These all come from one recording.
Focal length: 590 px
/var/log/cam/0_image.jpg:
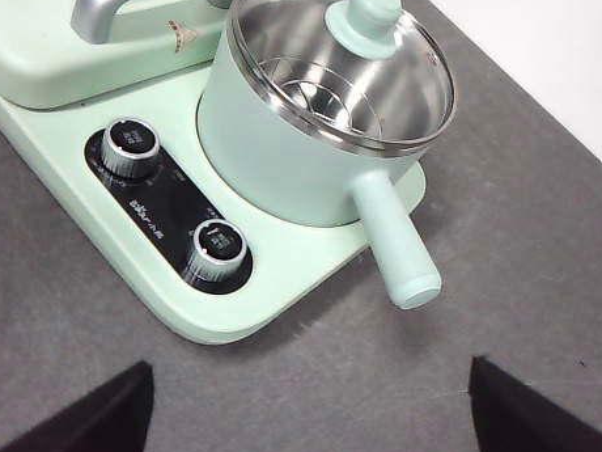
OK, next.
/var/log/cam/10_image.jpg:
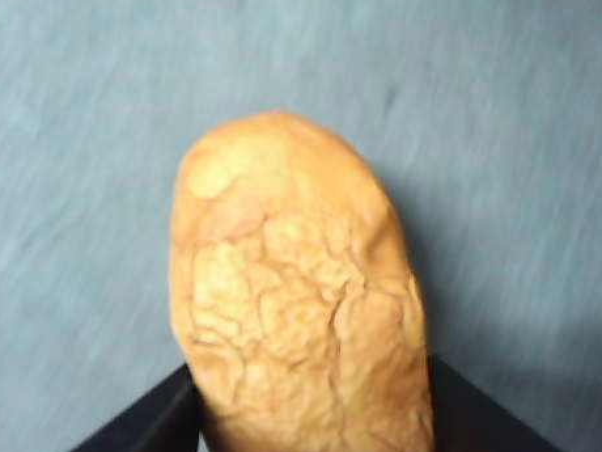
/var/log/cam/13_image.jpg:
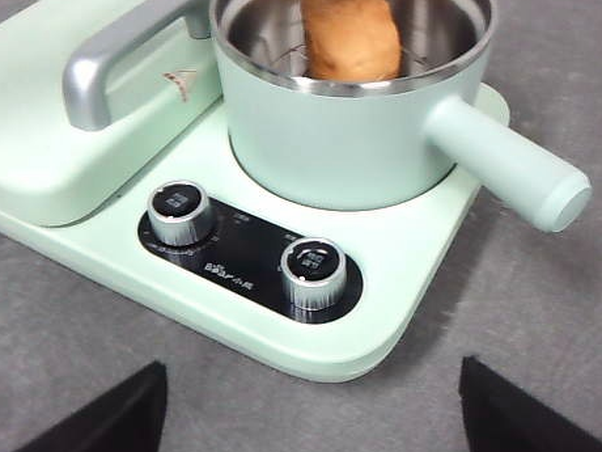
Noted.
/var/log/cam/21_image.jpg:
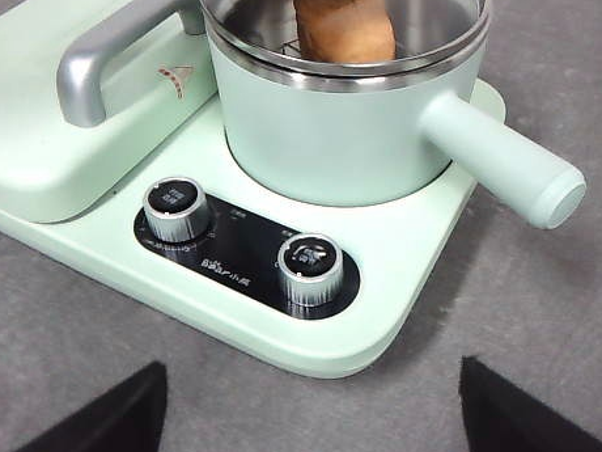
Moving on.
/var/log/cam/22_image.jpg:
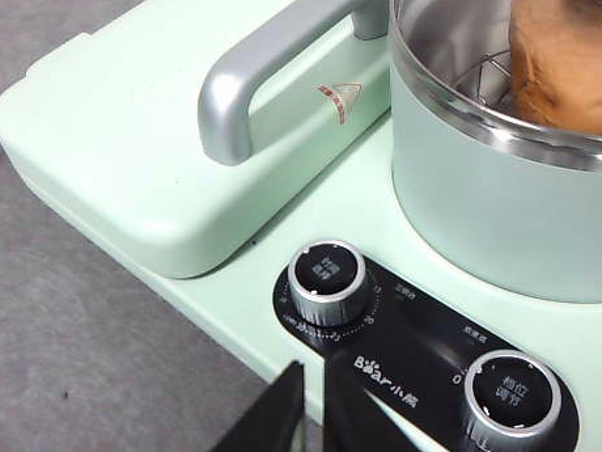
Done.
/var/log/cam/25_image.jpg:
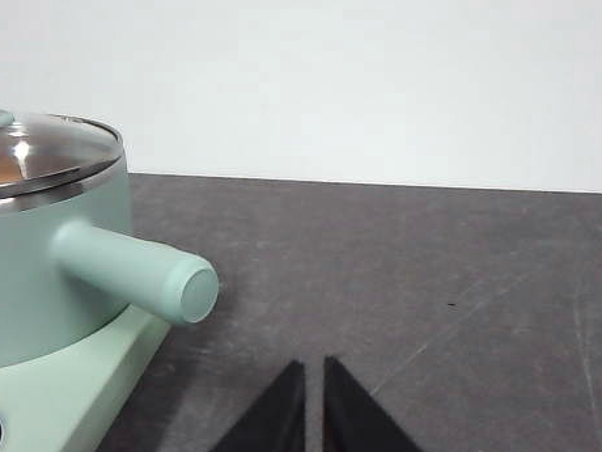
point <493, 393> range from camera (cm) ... 36.3
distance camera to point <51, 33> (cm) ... 70.6
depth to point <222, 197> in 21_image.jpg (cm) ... 34.7
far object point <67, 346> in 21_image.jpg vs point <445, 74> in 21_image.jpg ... point <67, 346> in 21_image.jpg
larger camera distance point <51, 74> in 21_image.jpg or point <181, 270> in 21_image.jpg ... point <51, 74> in 21_image.jpg
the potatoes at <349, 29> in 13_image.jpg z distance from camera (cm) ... 32.4
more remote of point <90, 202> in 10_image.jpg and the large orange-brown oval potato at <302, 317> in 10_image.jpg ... point <90, 202> in 10_image.jpg
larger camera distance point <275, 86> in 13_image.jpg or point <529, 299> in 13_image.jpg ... point <529, 299> in 13_image.jpg
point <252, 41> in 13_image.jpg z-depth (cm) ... 36.6
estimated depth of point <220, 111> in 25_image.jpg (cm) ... 72.0
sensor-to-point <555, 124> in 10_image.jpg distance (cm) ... 15.4
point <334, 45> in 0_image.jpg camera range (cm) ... 40.6
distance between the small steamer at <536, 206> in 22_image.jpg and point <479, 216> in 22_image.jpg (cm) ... 2.6
